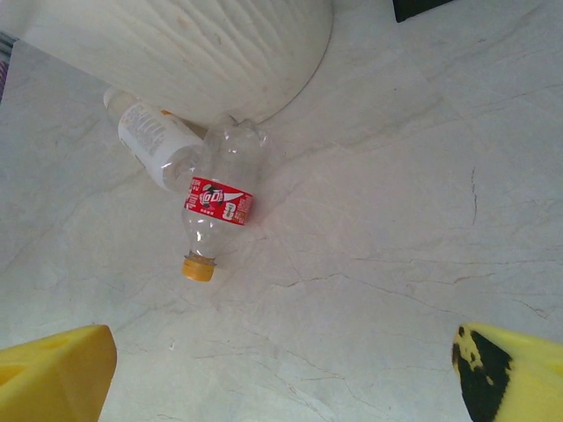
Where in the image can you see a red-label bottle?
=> (215, 220)
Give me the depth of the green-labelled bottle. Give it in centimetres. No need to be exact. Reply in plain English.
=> I can't spot any green-labelled bottle.
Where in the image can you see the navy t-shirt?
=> The camera can't see the navy t-shirt from here.
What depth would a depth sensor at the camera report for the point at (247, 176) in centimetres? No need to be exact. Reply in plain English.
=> The distance between the camera and the point at (247, 176) comes out to 34 centimeters.
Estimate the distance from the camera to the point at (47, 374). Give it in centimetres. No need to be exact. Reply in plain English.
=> The distance between the camera and the point at (47, 374) comes out to 7 centimeters.
